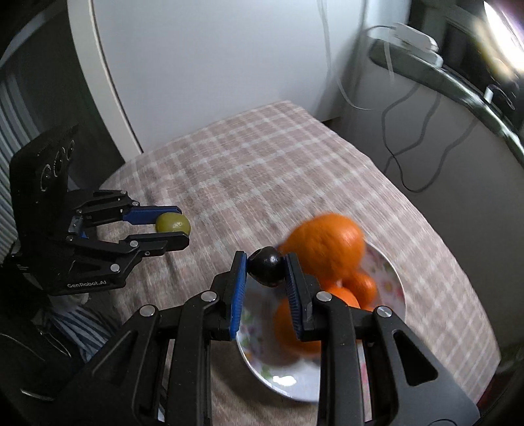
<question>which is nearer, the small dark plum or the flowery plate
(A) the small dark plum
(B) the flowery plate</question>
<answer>A</answer>
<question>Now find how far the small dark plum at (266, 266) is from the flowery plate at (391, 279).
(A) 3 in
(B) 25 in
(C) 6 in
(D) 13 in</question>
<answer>C</answer>
